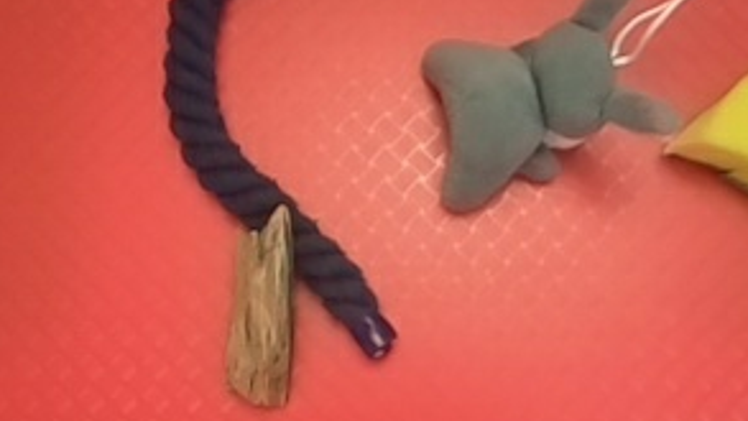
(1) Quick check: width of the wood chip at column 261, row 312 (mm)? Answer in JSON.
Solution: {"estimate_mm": 20}
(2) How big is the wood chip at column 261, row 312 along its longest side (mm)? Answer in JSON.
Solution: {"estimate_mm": 61}
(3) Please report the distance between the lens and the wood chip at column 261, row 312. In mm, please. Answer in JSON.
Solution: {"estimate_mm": 271}
